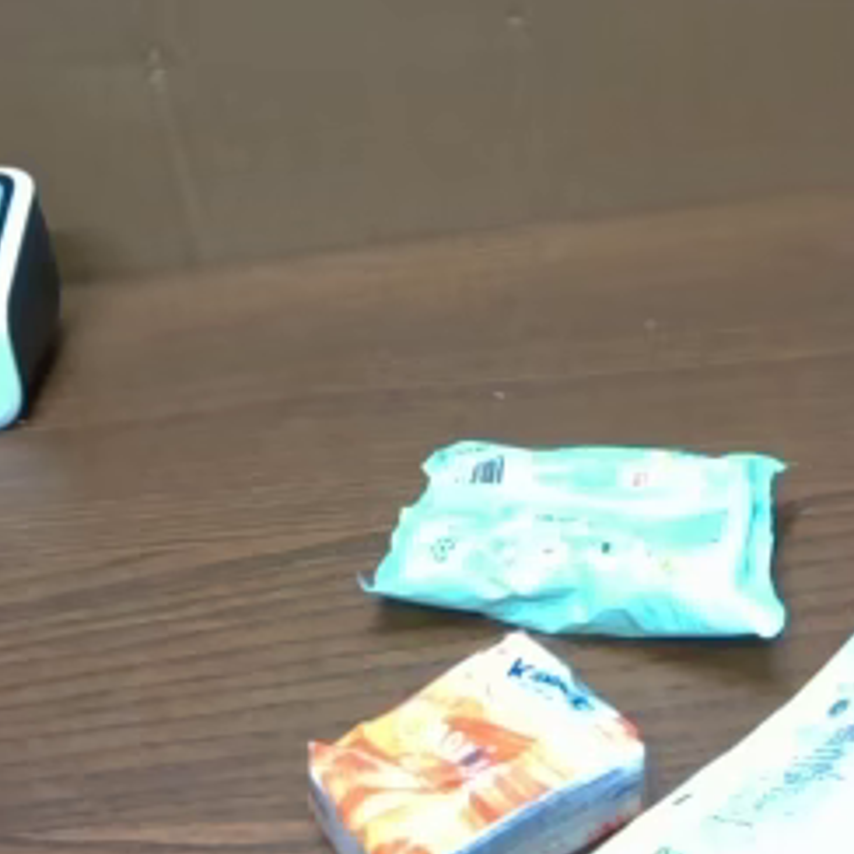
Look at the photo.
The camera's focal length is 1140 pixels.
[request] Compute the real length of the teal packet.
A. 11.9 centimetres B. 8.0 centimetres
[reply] A.
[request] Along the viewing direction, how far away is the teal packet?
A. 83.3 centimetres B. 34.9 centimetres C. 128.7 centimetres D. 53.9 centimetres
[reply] B.
